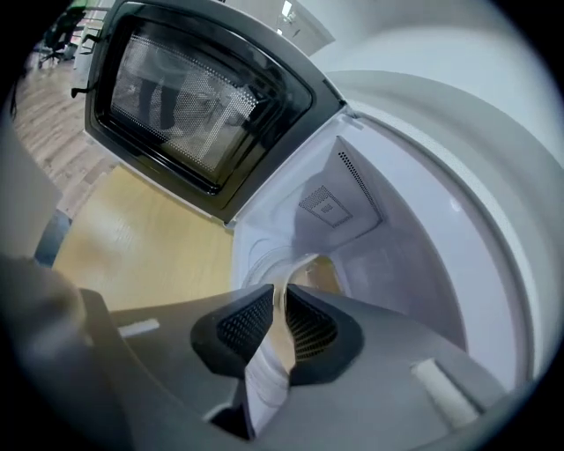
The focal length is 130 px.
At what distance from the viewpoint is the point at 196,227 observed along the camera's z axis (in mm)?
193

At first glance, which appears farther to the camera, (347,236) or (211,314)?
(347,236)

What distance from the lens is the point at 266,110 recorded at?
0.361 feet

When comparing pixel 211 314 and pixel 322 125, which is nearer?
pixel 211 314

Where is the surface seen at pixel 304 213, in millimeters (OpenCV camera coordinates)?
(42, -17, 249)

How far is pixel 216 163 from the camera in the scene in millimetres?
159

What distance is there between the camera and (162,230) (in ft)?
0.502

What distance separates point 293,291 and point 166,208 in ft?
0.704

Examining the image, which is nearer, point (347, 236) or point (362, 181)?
point (362, 181)

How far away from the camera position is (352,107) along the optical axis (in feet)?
0.318

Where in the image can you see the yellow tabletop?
(123, 238)

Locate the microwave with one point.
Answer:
(380, 230)

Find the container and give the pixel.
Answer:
(298, 267)

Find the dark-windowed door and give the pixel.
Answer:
[194,97]

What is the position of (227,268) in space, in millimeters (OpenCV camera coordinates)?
(-87, 73, 198)

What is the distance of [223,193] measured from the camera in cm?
17.9

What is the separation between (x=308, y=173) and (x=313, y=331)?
0.151 m

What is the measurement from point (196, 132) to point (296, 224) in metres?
0.221

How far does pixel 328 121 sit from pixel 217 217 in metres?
0.205

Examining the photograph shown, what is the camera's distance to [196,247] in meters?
0.178

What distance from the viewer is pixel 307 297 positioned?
8.3 centimetres
